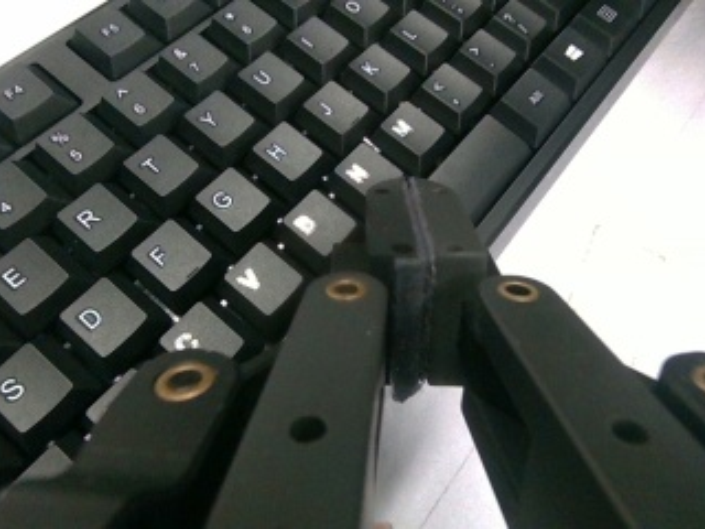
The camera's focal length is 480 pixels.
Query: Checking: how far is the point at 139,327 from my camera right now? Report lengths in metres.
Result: 0.103 m.
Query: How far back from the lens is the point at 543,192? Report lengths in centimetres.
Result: 14.7 cm.
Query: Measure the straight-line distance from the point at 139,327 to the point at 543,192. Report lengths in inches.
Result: 4.7 in.
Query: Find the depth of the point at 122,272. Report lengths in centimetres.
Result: 11.1 cm.
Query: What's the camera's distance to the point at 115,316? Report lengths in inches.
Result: 4.1 in.
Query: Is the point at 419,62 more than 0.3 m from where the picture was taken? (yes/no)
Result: No.
